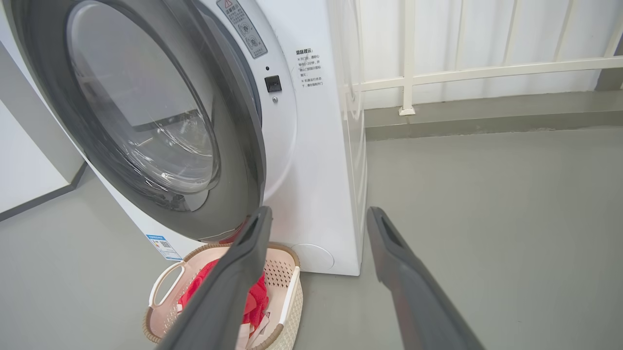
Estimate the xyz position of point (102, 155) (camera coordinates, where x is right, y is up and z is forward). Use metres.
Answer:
(-0.430, 0.078, 0.482)

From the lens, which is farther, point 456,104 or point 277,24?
point 456,104

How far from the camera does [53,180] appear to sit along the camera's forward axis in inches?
57.64

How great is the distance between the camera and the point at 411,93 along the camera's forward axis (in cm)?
117.1

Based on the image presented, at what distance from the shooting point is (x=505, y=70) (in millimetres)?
1022

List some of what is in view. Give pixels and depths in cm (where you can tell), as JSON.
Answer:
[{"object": "basket", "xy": [287, 302], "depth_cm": 40.9}, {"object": "white railing", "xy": [487, 73], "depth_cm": 104.7}, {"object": "door", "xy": [141, 107]}]

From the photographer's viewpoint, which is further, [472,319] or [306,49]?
[472,319]

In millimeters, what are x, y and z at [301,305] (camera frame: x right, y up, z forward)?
(-20, -239, 507)

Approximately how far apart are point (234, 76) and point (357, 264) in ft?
1.51

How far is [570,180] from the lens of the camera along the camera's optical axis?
2.381 feet

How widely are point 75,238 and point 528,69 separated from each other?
7.038 ft

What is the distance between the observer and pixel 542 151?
0.88 metres

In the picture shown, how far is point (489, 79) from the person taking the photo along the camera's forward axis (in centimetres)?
119.2

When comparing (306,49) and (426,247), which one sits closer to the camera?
(306,49)

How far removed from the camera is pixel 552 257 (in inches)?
21.15

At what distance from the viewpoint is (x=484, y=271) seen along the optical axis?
0.55 meters

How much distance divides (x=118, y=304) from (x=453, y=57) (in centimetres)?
161.8

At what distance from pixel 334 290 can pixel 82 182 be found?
77.77 inches
